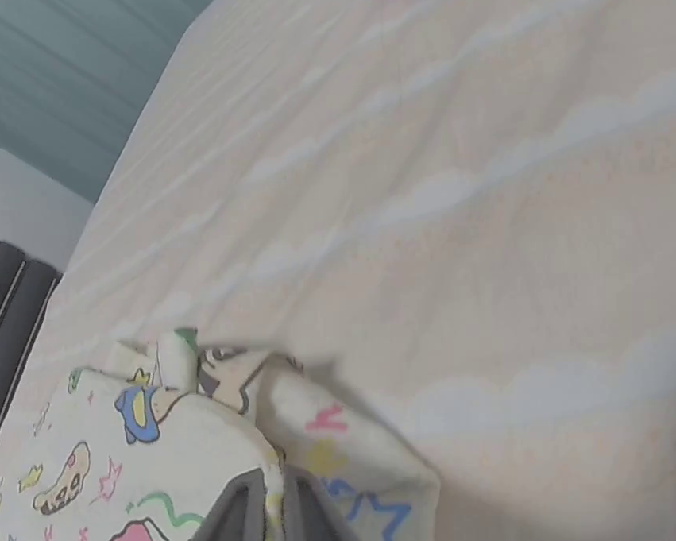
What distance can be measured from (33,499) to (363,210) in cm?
21.8

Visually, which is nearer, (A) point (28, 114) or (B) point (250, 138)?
(B) point (250, 138)

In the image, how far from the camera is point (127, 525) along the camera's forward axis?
0.108 m

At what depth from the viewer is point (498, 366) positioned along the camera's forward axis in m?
0.107

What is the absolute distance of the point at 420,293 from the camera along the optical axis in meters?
0.135

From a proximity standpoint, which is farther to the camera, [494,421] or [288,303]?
[288,303]

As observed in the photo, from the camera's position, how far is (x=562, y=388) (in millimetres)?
94

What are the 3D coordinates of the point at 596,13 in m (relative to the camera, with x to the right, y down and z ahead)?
(0.107, -0.099, 0.136)

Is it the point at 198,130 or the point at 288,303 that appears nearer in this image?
the point at 288,303

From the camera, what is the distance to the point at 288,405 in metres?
0.107

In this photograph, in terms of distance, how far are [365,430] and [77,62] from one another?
1.915 metres

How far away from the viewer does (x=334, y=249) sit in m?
0.172

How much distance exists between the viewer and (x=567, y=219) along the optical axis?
0.372ft

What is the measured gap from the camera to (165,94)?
71.0cm

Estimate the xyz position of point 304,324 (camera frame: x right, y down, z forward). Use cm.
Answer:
(-1.3, 2.1, 16.2)

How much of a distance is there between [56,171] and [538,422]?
2.399m

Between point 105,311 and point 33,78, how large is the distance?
177.9 cm

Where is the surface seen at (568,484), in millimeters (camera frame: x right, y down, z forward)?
(53, 47, 82)

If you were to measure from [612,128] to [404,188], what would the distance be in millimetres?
77

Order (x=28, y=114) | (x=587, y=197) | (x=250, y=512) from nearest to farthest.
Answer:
(x=250, y=512)
(x=587, y=197)
(x=28, y=114)

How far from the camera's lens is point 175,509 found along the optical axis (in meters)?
0.099

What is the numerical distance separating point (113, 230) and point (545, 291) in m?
0.479

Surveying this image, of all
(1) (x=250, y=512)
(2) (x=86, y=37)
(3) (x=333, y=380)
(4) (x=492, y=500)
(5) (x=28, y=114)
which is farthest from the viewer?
(5) (x=28, y=114)
